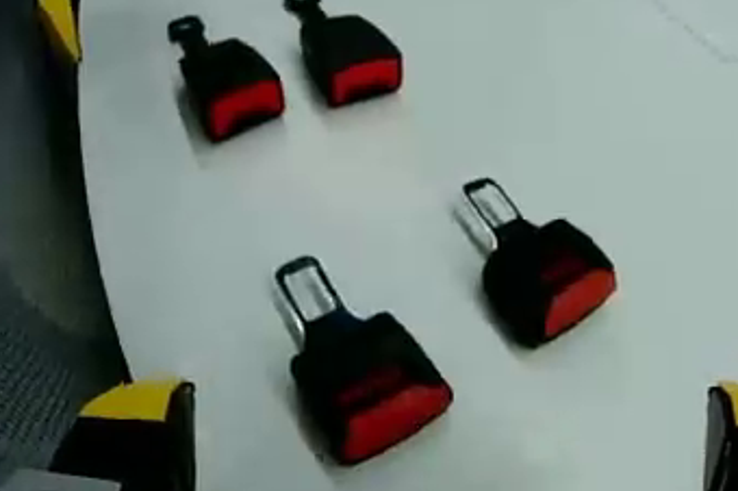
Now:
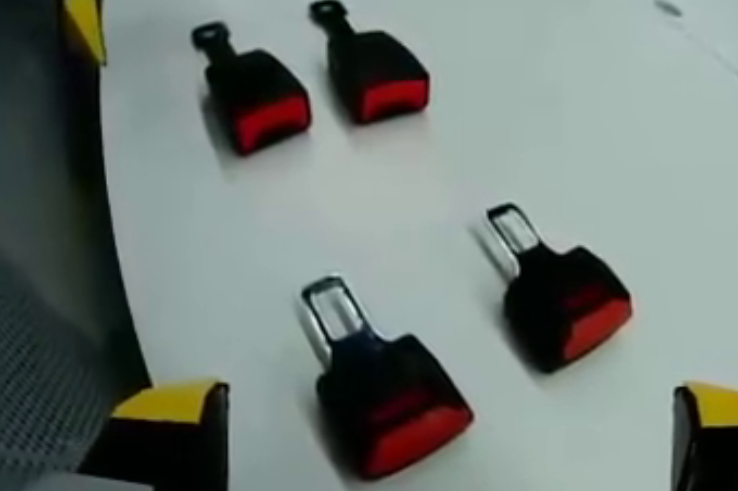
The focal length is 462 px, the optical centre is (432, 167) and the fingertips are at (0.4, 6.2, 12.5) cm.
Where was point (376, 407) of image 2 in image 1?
[350, 388]
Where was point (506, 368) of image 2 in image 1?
[487, 344]
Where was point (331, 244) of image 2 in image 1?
[306, 224]
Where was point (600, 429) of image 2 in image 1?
[587, 405]
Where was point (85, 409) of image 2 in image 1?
[67, 399]
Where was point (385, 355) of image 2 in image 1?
[360, 334]
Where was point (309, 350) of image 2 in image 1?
[283, 331]
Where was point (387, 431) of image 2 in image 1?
[362, 412]
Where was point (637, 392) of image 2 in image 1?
[625, 366]
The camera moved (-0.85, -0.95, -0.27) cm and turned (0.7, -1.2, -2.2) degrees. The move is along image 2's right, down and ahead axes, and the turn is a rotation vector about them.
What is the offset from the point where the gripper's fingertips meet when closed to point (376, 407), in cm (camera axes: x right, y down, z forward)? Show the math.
Match in image 1: (350, 388)
Lens distortion: too large to triangulate
Depth by eye ≈ 15.8 cm
Right of the camera ≈ -2.1 cm
Down from the camera ≈ 9.1 cm
From the fingertips = (right, down, depth) − fingertips = (-2.1, 9.1, 15.8) − (0.4, 6.2, 12.5) = (-2.5, 2.9, 3.3) cm
Between the fingers? no
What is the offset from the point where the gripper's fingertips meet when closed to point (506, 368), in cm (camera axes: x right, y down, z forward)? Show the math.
Match in image 1: (487, 344)
Lens distortion: too large to triangulate
Depth by eye ≈ 20.2 cm
Right of the camera ≈ 3.5 cm
Down from the camera ≈ 9.5 cm
From the fingertips = (right, down, depth) − fingertips = (3.5, 9.5, 20.2) − (0.4, 6.2, 12.5) = (3.1, 3.3, 7.7) cm
Between the fingers? no
